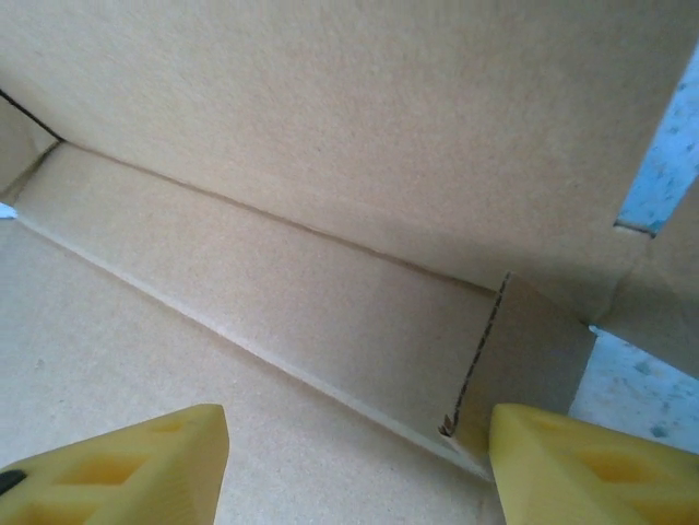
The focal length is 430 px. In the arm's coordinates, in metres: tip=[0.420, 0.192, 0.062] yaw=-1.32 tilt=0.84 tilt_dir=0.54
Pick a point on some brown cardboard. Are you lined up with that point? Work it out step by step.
Brown cardboard: at (530, 360)
Going straight down, the gripper lands at: (403, 422)
Error right in the picture ≈ 0.038 m
Error up in the picture ≈ 0.014 m
Picture right, in the arm's axes = (cos(yaw), sin(yaw)) = (cos(-1.32), sin(-1.32)) = (0.248, -0.969)
Picture up, in the arm's axes = (-sin(yaw), cos(yaw)) = (0.969, 0.248)
Move = error right × picture right + error up × picture up = 0.038 × (0.248, -0.969) + 0.014 × (0.969, 0.248) = (0.023, -0.033) m
Goal = tip + move = (0.420, 0.192) + (0.023, -0.033) = (0.443, 0.159) m
Length of the move = √(0.023² + (-0.033)²) = 0.040 m
Lined up (within 0.02 m)? 0.040 ≥ 0.02, so no
